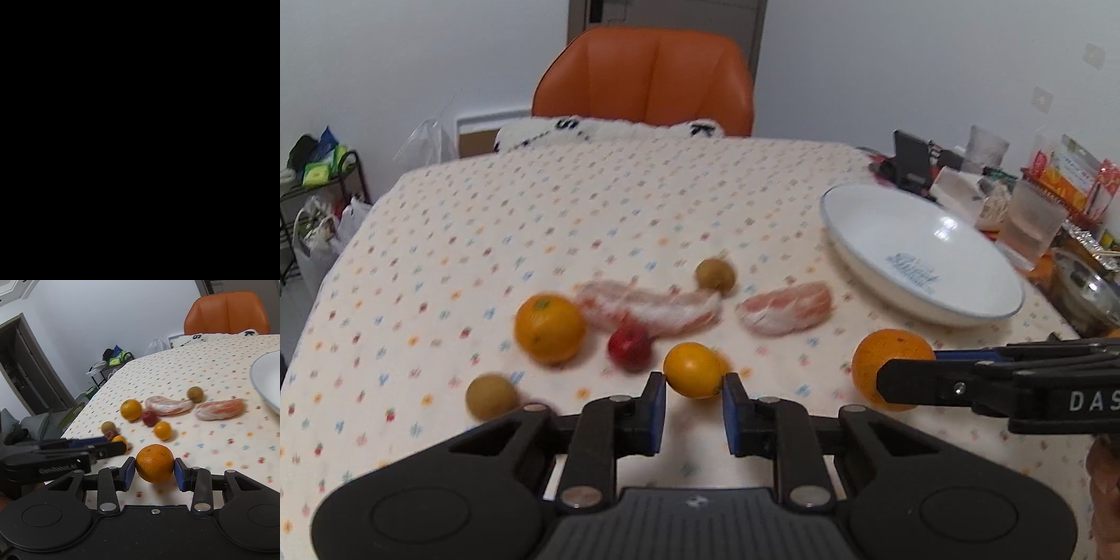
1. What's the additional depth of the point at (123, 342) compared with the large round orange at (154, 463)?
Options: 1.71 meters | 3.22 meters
1.71 meters
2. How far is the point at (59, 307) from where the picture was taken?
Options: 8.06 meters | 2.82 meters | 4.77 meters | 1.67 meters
1.67 meters
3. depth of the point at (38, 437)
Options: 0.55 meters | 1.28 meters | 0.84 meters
1.28 meters
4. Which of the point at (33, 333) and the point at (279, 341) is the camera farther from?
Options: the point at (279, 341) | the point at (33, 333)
the point at (33, 333)
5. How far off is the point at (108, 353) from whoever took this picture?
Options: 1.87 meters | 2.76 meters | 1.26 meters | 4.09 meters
1.87 meters
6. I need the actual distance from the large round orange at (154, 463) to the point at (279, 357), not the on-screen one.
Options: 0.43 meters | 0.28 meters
0.28 meters
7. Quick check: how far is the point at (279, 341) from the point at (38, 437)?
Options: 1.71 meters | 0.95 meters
1.71 meters
